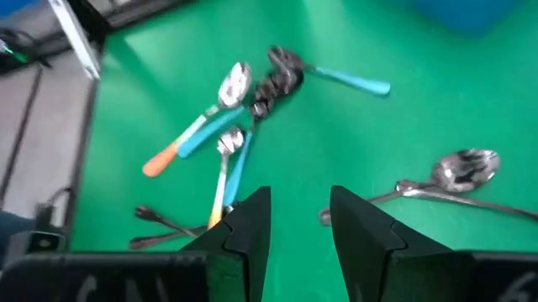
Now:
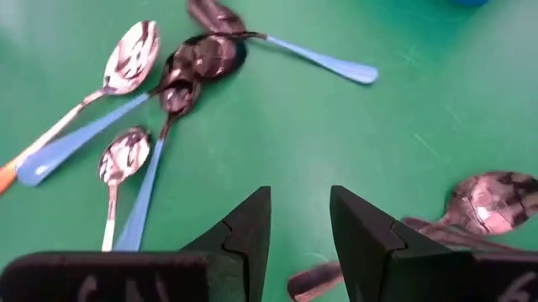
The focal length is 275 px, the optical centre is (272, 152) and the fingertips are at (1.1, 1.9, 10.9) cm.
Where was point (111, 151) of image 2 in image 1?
[222, 139]
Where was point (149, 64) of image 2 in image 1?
[246, 89]
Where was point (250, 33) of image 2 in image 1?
[305, 66]
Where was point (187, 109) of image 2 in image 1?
[266, 114]
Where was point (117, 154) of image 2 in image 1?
[225, 141]
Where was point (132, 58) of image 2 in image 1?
[235, 86]
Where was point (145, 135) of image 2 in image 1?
[241, 131]
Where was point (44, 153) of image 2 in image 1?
[191, 139]
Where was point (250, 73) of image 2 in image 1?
[305, 91]
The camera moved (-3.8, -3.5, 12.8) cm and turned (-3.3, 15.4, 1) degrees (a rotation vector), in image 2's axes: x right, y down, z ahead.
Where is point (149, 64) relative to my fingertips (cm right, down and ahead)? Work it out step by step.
Same point in image 1: (246, 89)
Lens distortion: small, but the shift is too small to rely on once the turn is undone
Depth by eye ≈ 21.0 cm
Right of the camera = (x - centre x) × depth / focal length = (149 - 272) × 21.0 / 275 = -9.4 cm
Down from the camera = (y - centre y) × depth / focal length = (64 - 152) × 21.0 / 275 = -6.7 cm
Offset = (right, down, depth) - fingertips = (-9.4, -6.7, 21.0) - (1.1, 1.9, 10.9) = (-10.5, -8.6, 10.1) cm
Between the fingers? no
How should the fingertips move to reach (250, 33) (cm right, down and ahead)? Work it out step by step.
Same point in image 1: (305, 66)
Lens distortion: small
Without the rotation = (305, 66) rotated by (3.3, -15.4, -1) degrees = (229, 48)
Shift in x = 229 - 250 = -21 px
Pixels from centre = 229 - 272 = -43 px
Depth = (focal length × move right - pixels from centre × move ahead) / shift = (275 × (-3.8) - (-43) × 12.8) / (-21) = (-1045 - (-550.4)) / (-21) = -494.6 / (-21) = 23.6 cm
Right of the camera = (x - centre x) × depth / focal length = (250 - 272) × 23.6 / 275 = -1.9 cm
Down from the camera = (y - centre y) × depth / focal length = (33 - 152) × 23.6 / 275 = -10.2 cm
Offset = (right, down, depth) - fingertips = (-1.9, -10.2, 23.6) - (1.1, 1.9, 10.9) = (-3.0, -12.1, 12.7) cm
Between the fingers? no
